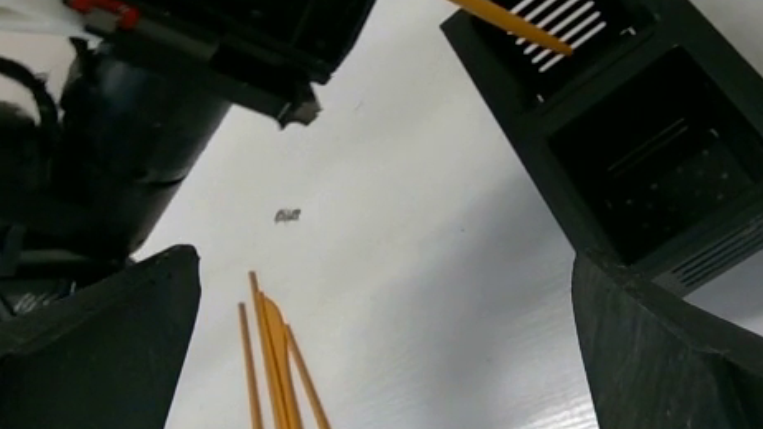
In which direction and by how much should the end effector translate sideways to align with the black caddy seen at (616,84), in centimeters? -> 10.3 cm to the right, approximately.
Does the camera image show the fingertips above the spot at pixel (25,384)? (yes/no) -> Yes.
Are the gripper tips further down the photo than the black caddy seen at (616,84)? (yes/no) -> Yes.
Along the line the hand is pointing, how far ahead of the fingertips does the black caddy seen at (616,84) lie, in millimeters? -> About 150 mm, forward only.
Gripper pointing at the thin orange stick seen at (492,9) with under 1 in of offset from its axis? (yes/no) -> No
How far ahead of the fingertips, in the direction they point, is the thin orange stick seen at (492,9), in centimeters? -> 19.3 cm forward.
